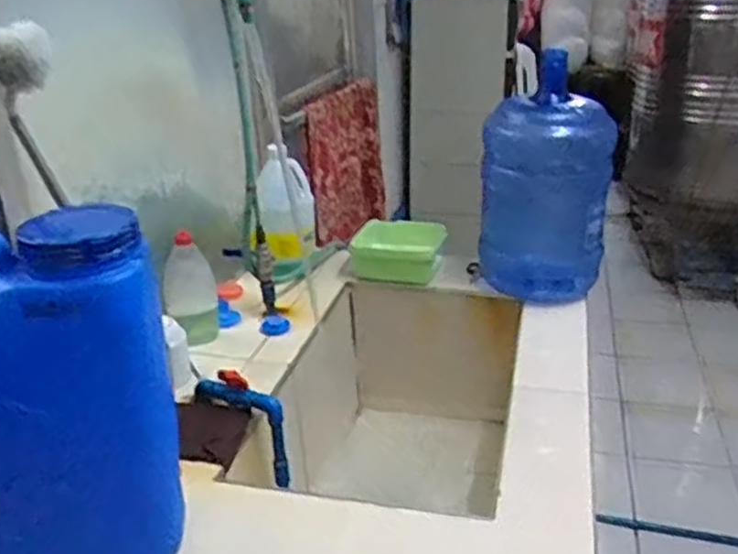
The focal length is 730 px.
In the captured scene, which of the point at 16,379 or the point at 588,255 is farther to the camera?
the point at 588,255

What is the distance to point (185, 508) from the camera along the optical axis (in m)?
0.946

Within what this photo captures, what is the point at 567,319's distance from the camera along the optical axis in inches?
58.32

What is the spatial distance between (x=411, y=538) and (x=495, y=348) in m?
0.676

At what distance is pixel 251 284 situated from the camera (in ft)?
5.068

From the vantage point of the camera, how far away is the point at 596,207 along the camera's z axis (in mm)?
1394

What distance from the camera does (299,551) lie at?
0.996 metres

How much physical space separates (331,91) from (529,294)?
0.930 meters

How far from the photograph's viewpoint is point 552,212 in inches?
55.77

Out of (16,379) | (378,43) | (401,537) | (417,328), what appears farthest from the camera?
(378,43)

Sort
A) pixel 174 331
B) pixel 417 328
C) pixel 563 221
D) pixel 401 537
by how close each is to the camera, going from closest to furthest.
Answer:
pixel 401 537 → pixel 174 331 → pixel 563 221 → pixel 417 328

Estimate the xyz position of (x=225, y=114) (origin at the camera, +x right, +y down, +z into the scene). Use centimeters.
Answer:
(-31.5, -35.8, 159.6)

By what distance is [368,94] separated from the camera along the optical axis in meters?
2.458

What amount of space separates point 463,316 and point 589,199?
376 millimetres

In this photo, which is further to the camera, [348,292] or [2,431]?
[348,292]

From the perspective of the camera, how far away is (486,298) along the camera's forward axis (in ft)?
4.994

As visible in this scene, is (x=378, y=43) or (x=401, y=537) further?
(x=378, y=43)

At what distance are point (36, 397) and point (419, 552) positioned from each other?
1.683 ft

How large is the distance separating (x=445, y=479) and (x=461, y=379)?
0.222 m

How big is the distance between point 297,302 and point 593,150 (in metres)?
0.659

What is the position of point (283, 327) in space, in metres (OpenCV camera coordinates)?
(-0.167, 0.098, 1.443)

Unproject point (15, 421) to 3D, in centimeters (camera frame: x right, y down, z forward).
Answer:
(-37.7, 15.4, 79.9)

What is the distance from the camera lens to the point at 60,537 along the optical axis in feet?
2.778
